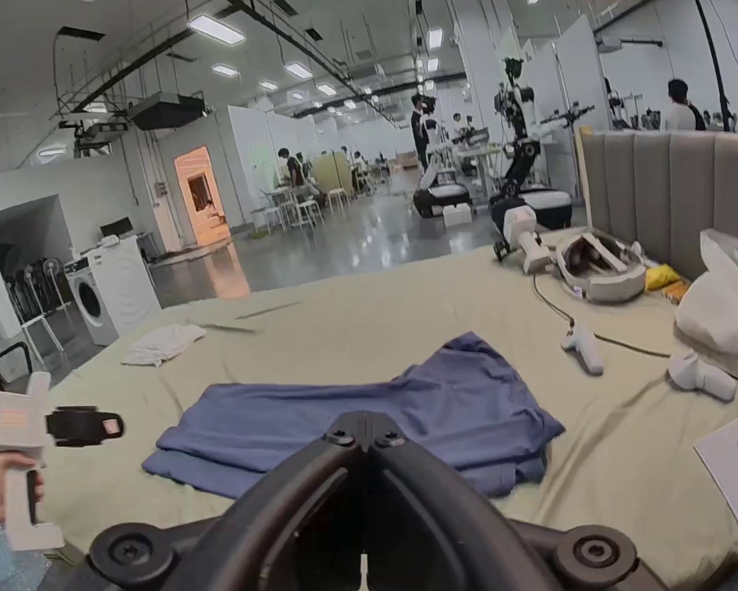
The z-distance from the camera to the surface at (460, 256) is 46.6 in.
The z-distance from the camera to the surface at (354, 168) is 271.1 in.
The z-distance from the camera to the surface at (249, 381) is 28.4 in.
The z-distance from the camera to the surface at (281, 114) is 272.6 in.
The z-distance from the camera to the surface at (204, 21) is 120.4 in.
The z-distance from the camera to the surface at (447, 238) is 123.9 in.
